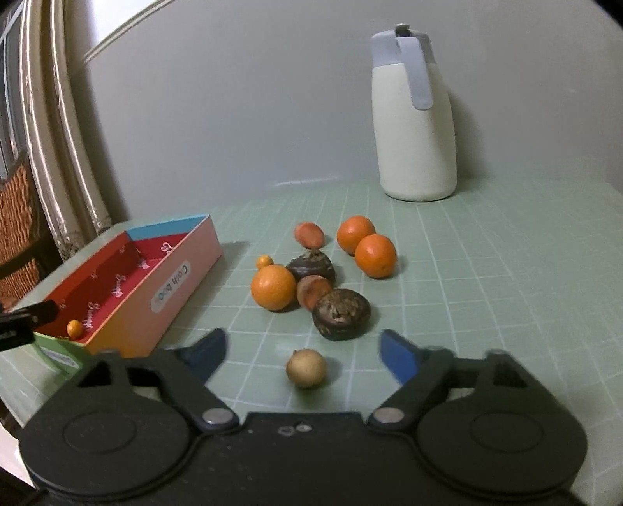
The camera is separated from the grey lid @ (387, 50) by 31.0 cm.
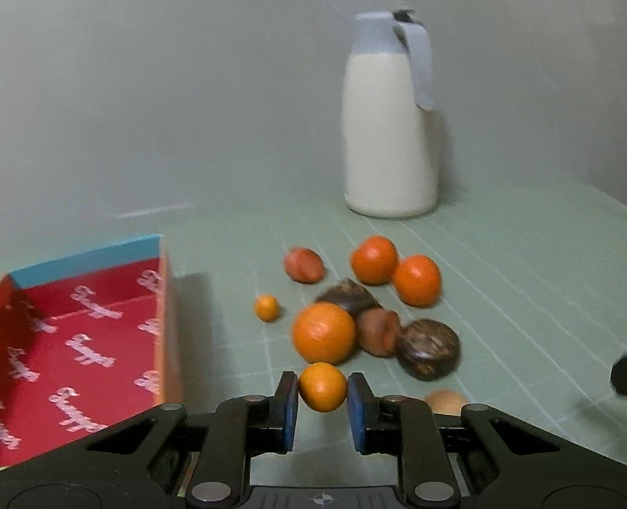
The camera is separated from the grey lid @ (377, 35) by 39.2 cm.
